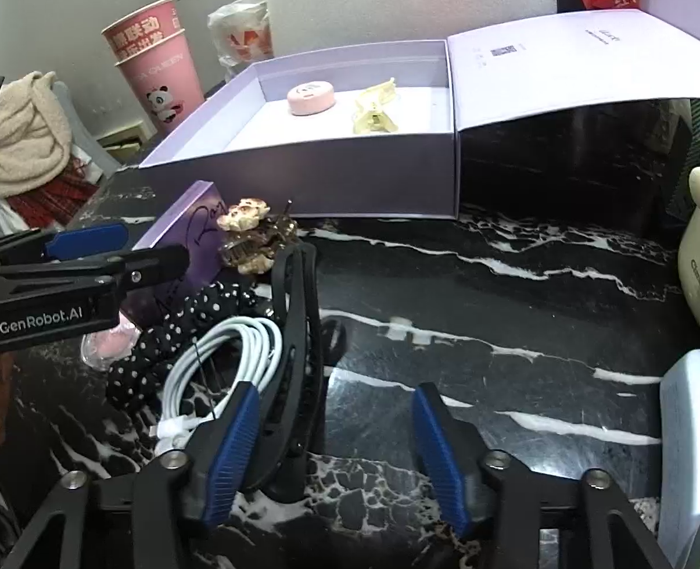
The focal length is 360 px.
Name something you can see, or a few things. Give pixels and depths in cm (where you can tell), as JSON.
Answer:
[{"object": "black clip", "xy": [294, 363], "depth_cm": 14.5}, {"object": "white cable", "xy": [222, 363]}]

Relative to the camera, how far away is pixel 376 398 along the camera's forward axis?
0.486ft

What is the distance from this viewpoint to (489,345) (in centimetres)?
15.3

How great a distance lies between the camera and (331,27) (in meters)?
0.342

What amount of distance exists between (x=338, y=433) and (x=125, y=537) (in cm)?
12.3

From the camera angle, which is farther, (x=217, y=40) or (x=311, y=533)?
(x=217, y=40)

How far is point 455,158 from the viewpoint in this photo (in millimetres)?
174

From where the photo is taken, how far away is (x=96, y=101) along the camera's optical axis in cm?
80.1

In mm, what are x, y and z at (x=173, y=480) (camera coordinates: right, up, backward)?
(-40, -44, -65)

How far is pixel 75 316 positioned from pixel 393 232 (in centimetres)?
17.0

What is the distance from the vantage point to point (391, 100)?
324 mm

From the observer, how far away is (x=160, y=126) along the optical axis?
33.4 centimetres

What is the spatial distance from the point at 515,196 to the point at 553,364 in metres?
0.118

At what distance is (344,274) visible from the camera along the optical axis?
0.642 ft

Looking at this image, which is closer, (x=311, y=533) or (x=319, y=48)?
(x=311, y=533)

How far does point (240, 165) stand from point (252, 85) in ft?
0.726

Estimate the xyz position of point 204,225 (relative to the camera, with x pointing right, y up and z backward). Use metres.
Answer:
(-0.084, 0.035, -0.194)
